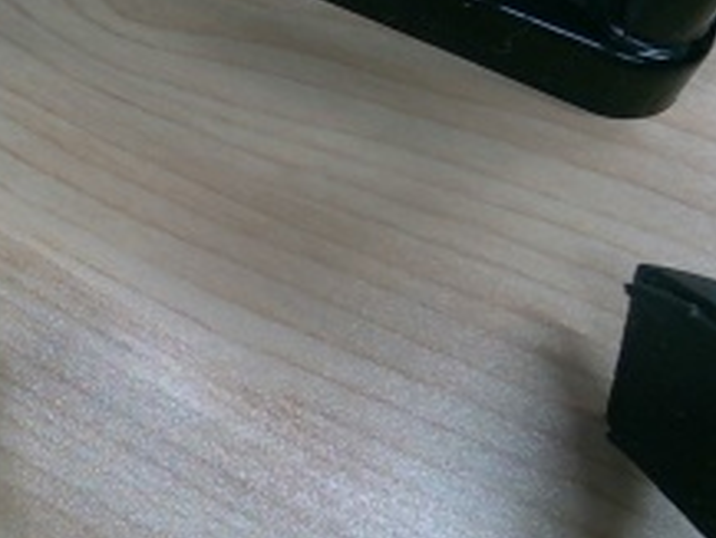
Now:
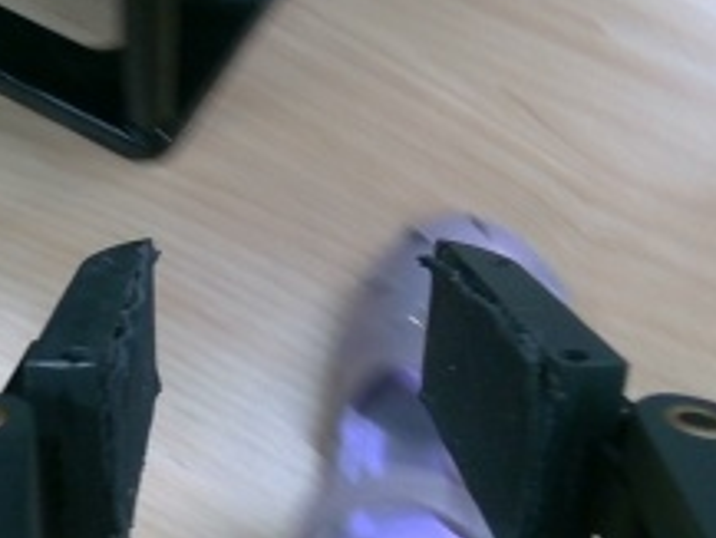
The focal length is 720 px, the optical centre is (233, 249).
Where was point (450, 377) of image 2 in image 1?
on the gripper
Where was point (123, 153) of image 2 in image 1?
[585, 93]
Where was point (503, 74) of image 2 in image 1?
out of view
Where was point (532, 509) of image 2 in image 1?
on the gripper
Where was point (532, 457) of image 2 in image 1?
on the gripper
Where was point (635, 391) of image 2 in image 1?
out of view
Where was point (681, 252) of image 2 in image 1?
out of view
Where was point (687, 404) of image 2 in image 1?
on the gripper
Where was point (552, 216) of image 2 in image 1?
out of view
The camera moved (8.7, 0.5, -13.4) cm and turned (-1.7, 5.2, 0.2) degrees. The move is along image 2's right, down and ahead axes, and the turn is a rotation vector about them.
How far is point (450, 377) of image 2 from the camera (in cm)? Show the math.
Match in image 1: it moves with the camera, so can't triangulate
Estimated depth ≈ 9.4 cm
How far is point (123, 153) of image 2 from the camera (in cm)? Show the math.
Match in image 1: (585, 93)
Lens distortion: small
Corrected for the turn = (585, 93) rotated by (1.7, -5.2, -0.2) degrees = (509, 76)
Disparity in x = 509 - 123 = 386 px
Pixels from centre = 509 - 233 = 276 px
Depth = (focal length × move right - pixels from centre × move ahead) / disparity = (720 × 8.7 - 276 × (-13.4)) / 386 = (6264 - (-3698.4)) / 386 = 9962.4 / 386 = 25.8 cm
